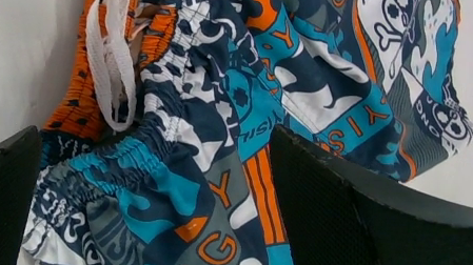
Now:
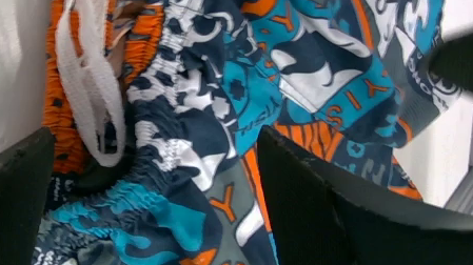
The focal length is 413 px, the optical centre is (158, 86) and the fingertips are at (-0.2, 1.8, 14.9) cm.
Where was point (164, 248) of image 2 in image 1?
[162, 215]
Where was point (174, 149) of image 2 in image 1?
[176, 126]
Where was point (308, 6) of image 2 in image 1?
[307, 29]
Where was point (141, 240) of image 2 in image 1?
[142, 200]
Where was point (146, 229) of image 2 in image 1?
[147, 192]
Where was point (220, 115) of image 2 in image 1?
[223, 116]
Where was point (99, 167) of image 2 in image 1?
[111, 133]
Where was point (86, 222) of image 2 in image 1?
[97, 173]
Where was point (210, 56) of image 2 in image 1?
[214, 56]
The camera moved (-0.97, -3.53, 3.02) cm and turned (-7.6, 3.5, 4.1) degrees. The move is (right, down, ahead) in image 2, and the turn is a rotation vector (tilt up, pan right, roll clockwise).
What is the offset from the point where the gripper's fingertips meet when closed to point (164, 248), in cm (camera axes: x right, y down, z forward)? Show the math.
In image 1: (162, 215)
Lens distortion: small
With the camera's turn undone = (162, 215) rotated by (7.6, -3.5, -4.1) degrees = (144, 157)
Parallax in y = 157 − 248 = -91 px
Pixels from centre = 157 − 86 = 71 px
Depth = (focal length × move down − pixels from centre × move ahead) ÷ parallax = (413 × (-3.53) − 71 × 3.02) ÷ (-91) = (-1457.89 − 214.42) ÷ (-91) = -1672.31 ÷ (-91) = 18.4 cm
Right of the camera = (x − centre x) × depth ÷ focal length = (164 − 158) × 18.4 ÷ 413 = 0.3 cm
Down from the camera = (y − centre y) × depth ÷ focal length = (248 − 86) × 18.4 ÷ 413 = 7.2 cm
Offset = (right, down, depth) − fingertips = (0.3, 7.2, 18.4) − (-0.2, 1.8, 14.9) = (0.5, 5.4, 3.5) cm
Between the fingers? no
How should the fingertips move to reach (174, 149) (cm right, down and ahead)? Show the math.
In image 1: (176, 126)
Lens distortion: small
With the camera's turn undone = (176, 126) rotated by (7.6, -3.5, -4.1) degrees = (152, 71)
Parallax in y = 71 − 149 = -78 px
Pixels from centre = 71 − 86 = -15 px
Depth = (focal length × move down − pixels from centre × move ahead) ÷ parallax = (413 × (-3.53) − (-15) × 3.02) ÷ (-78) = (-1457.89 − (-45.3)) ÷ (-78) = -1412.59 ÷ (-78) = 18.1 cm
Right of the camera = (x − centre x) × depth ÷ focal length = (174 − 158) × 18.1 ÷ 413 = 0.7 cm
Down from the camera = (y − centre y) × depth ÷ focal length = (149 − 86) × 18.1 ÷ 413 = 2.8 cm
Offset = (right, down, depth) − fingertips = (0.7, 2.8, 18.1) − (-0.2, 1.8, 14.9) = (0.9, 1.0, 3.2) cm
Between the fingers? no
